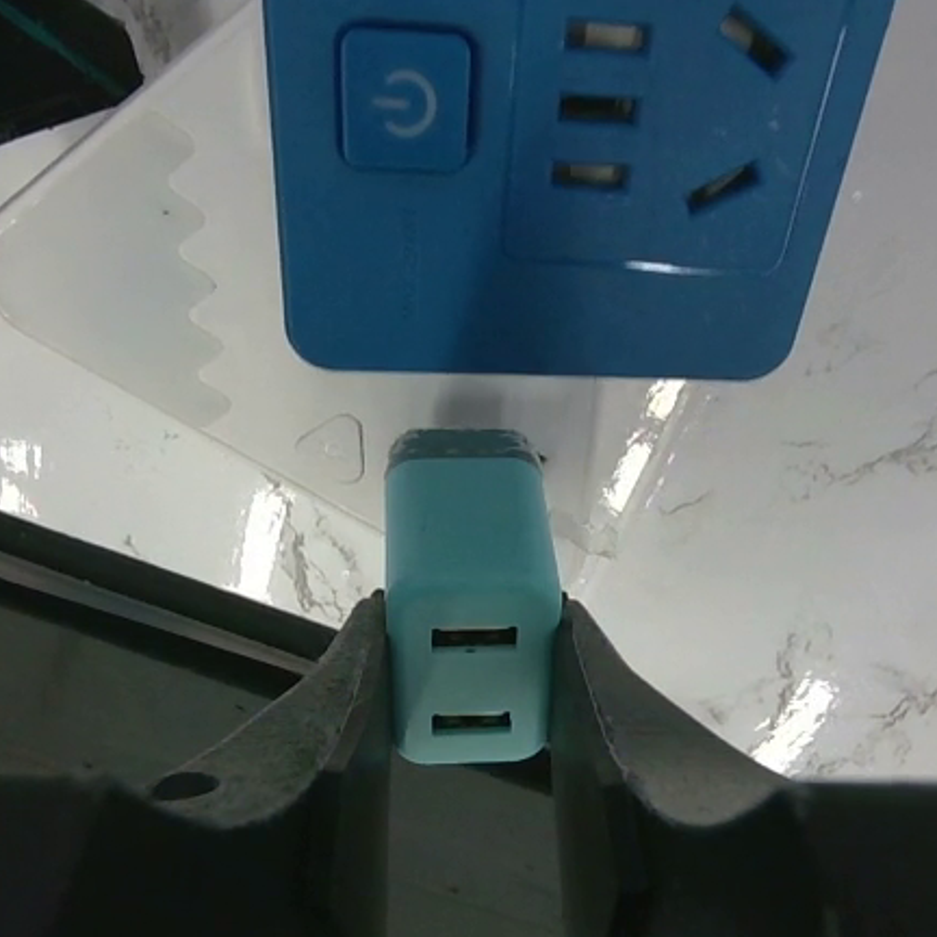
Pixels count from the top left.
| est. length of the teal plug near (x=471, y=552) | 0.055 metres |
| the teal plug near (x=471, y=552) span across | 0.025 metres |
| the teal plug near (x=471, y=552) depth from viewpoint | 0.126 metres |
